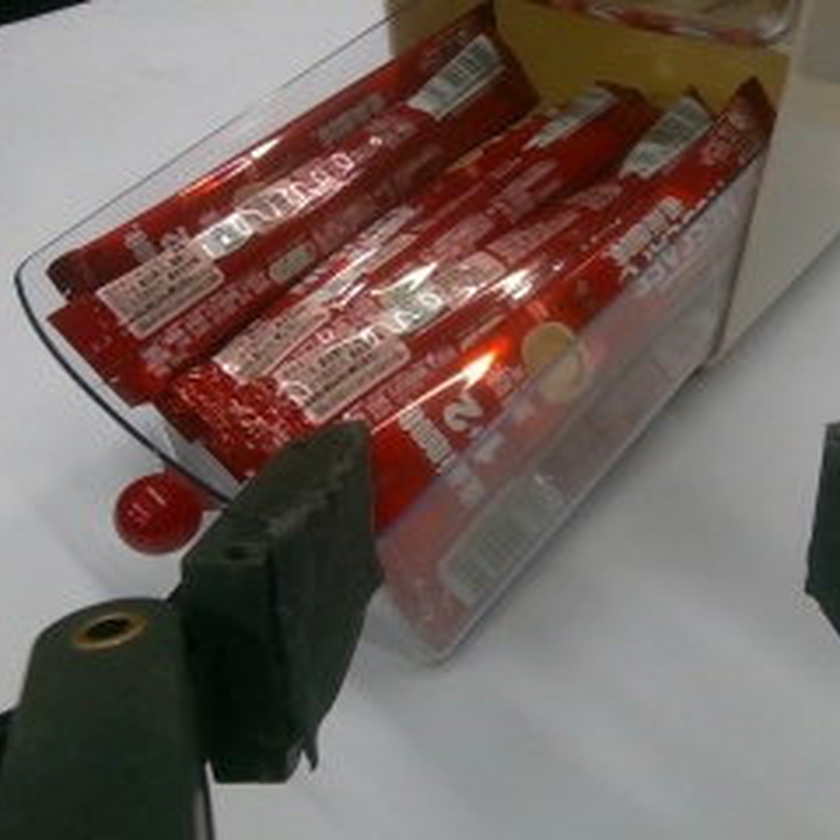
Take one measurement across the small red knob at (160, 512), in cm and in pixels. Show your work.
Real size ≈ 1.7 cm
Edge pixels: (128, 545), (190, 483)
Size in the image = sqrt((190 - 128)^2 + (545 - 483)^2) = 88 px
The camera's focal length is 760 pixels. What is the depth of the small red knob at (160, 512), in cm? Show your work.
Depth = focal length * real size / size in the image = 760 * 1.7 / 88 = 14.7 cm
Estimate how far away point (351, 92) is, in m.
0.211
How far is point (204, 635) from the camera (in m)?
0.067
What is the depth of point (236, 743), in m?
0.069
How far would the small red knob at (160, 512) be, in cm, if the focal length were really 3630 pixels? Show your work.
Depth = focal length * real size / size in the image = 3630 * 1.7 / 88 = 70.1 cm
